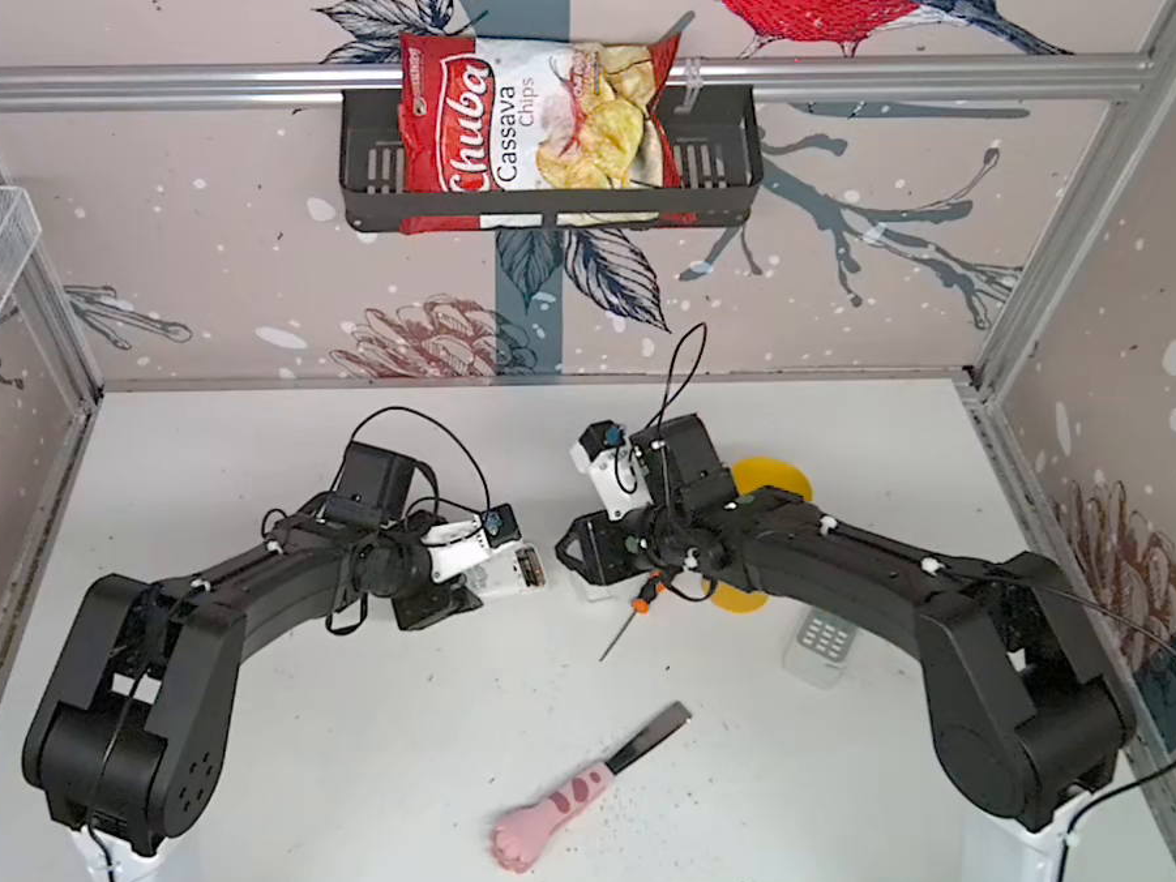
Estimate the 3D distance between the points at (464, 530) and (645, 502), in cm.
16.5
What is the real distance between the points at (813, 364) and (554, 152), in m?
0.554
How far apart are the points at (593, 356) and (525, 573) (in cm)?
38.2
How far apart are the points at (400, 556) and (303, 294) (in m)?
0.472
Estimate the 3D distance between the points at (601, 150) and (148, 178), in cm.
51.4
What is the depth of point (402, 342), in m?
1.239
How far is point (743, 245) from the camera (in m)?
1.144
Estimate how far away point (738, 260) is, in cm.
116.0
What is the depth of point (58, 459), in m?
1.220
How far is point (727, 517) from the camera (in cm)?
73.4
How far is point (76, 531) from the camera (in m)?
1.097
